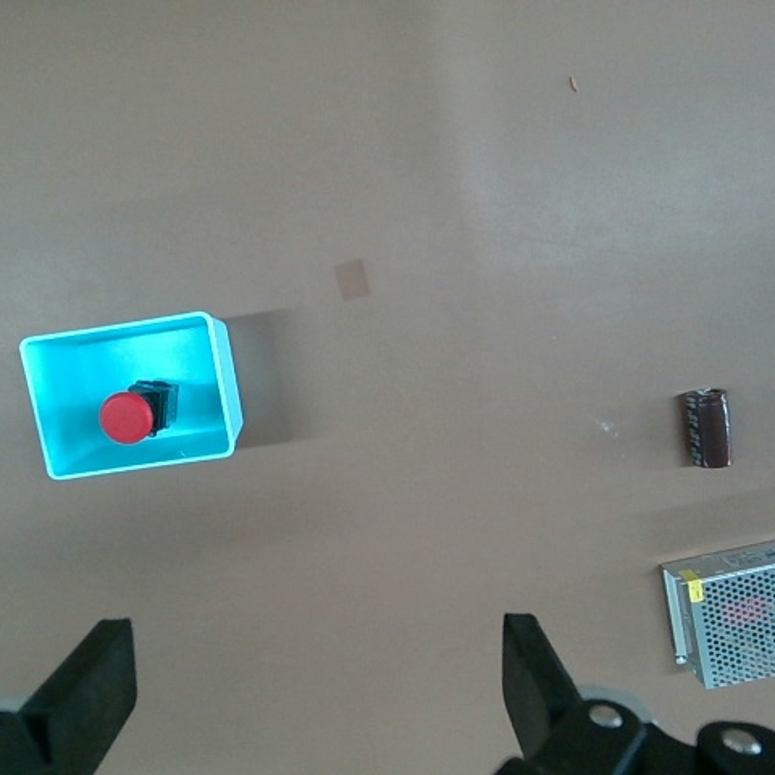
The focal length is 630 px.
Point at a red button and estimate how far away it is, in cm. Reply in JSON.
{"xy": [125, 418], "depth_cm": 45.2}
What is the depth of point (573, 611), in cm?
55.2
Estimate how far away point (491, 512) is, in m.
0.540
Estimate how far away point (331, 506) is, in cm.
54.3
